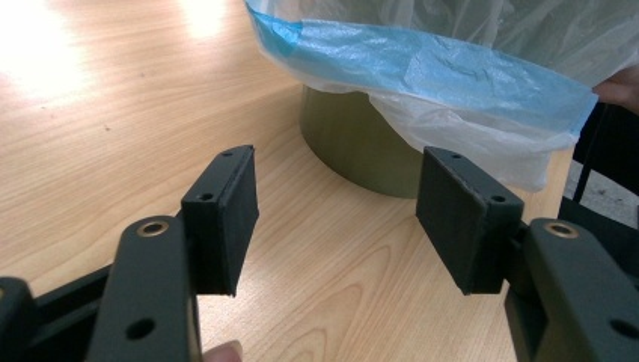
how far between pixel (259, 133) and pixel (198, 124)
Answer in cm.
About 5 centimetres
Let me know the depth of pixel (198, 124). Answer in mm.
About 266 millimetres
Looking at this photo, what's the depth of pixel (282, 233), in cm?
About 21 centimetres
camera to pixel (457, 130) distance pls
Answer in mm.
About 184 millimetres
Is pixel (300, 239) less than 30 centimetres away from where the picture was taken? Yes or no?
Yes
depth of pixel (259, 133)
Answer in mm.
About 276 millimetres
